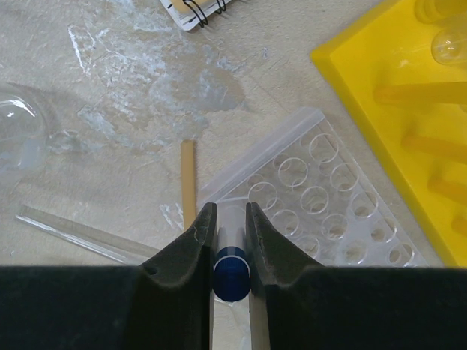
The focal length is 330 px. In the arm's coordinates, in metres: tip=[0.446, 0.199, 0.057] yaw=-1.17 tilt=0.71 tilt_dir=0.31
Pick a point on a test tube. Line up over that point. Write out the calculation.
Test tube: at (232, 284)
Where the gripper would land: (226, 187)
Gap right in the image ≈ -0.004 m
Gap up in the image ≈ -0.009 m
Image right, in the arm's axes = (cos(yaw), sin(yaw)) = (cos(-1.17), sin(-1.17)) = (0.390, -0.921)
Image up, in the arm's axes = (-sin(yaw), cos(yaw)) = (0.921, 0.390)
Move = gap right × image right + gap up × image up = -0.004 × (0.390, -0.921) + (-0.009) × (0.921, 0.390) = (-0.010, 0.000) m
New position = tip + move = (0.446, 0.199) + (-0.010, 0.000) = (0.436, 0.199) m
Length of the move = √((-0.010)² + 0.000²) = 0.010 m
Lined up to begin with (within 0.02 m)? 0.010 < 0.02, so yes
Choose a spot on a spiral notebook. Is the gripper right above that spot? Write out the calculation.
Spiral notebook: at (190, 5)
Where the gripper would land: (226, 187)
Gap right in the image ≈ -0.019 m
Gap up in the image ≈ 0.095 m
Image right, in the arm's axes = (cos(yaw), sin(yaw)) = (cos(-1.17), sin(-1.17)) = (0.390, -0.921)
Image up, in the arm's axes = (-sin(yaw), cos(yaw)) = (0.921, 0.390)
Move = gap right × image right + gap up × image up = -0.019 × (0.390, -0.921) + 0.095 × (0.921, 0.390) = (0.080, 0.055) m
New position = tip + move = (0.446, 0.199) + (0.080, 0.055) = (0.526, 0.254) m
Length of the move = √(0.080² + 0.055²) = 0.097 m
Lined up (within 0.02 m)? 0.097 ≥ 0.02, so no
